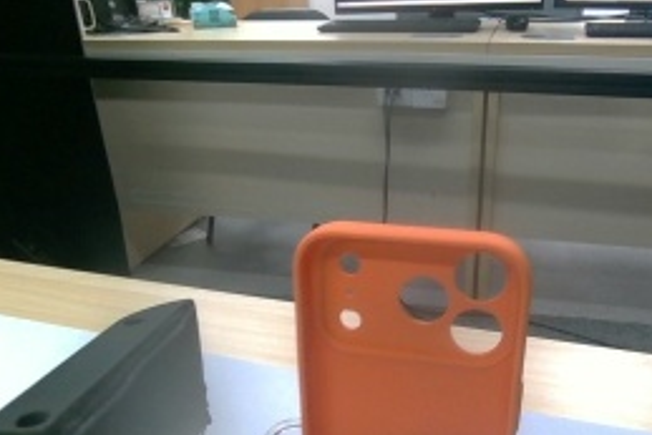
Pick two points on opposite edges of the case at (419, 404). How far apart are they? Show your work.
True size ≈ 7.6 cm
Edges: (300, 404), (519, 404)
Size in pixels = 519 − 300 = 219 px
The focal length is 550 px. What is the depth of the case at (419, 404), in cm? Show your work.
Distance from the camera = focal length × true size / size in pixels = 550 × 7.6 / 219 = 19.1 cm
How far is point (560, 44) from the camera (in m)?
1.17
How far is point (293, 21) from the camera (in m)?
1.67
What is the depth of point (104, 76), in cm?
104.9
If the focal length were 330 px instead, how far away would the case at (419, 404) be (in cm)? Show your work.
Distance from the camera = focal length × true size / size in pixels = 330 × 7.6 / 219 = 11.5 cm
